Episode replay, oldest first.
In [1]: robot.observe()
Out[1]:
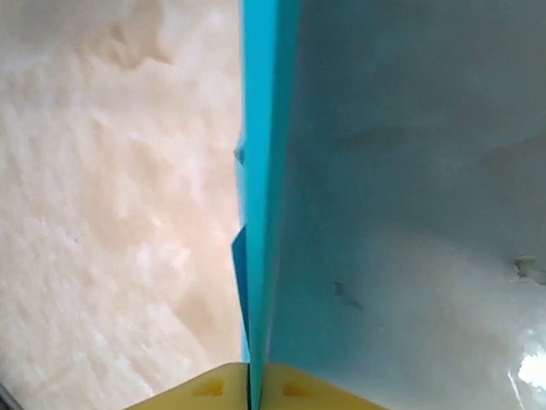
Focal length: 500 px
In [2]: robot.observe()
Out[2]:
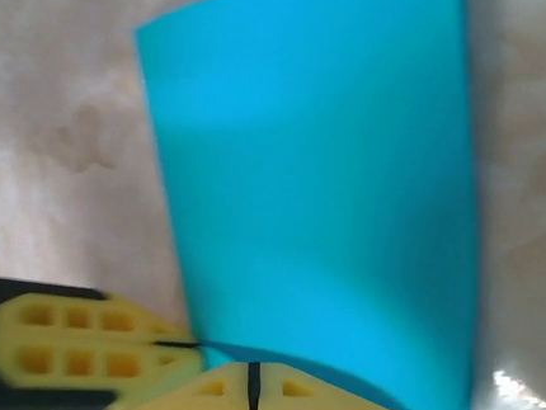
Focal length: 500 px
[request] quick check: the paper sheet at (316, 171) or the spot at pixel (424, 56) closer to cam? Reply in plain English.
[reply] The spot at pixel (424, 56).
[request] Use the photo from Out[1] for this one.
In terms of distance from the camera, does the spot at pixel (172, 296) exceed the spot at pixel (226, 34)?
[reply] Yes
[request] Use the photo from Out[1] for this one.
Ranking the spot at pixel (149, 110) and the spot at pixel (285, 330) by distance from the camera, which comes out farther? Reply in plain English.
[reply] Farther: the spot at pixel (149, 110)
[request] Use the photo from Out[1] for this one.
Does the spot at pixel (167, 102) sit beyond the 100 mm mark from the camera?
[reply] Yes
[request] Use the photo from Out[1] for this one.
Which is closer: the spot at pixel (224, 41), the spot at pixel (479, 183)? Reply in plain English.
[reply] The nearer one is the spot at pixel (479, 183).
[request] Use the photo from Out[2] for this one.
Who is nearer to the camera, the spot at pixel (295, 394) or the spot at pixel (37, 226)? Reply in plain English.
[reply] I'd say the spot at pixel (295, 394).
